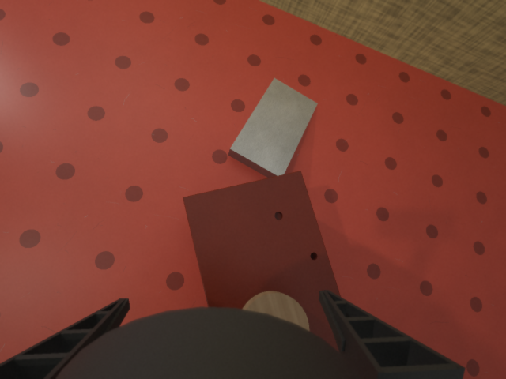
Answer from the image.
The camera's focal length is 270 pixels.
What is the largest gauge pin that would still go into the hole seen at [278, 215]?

Approximately 0.005 metres

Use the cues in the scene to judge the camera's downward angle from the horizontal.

Approximately 73 degrees

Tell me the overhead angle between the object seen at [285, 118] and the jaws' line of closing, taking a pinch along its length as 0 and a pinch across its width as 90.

Approximately 60 degrees

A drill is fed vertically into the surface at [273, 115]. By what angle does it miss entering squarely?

Approximately 9 degrees

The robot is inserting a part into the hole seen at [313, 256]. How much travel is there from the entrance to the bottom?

Approximately 0.006 metres

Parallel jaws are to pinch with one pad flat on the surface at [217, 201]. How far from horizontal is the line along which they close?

Approximately 90 degrees

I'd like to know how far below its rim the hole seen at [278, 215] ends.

Approximately 0.004 metres

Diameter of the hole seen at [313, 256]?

Approximately 0.005 metres

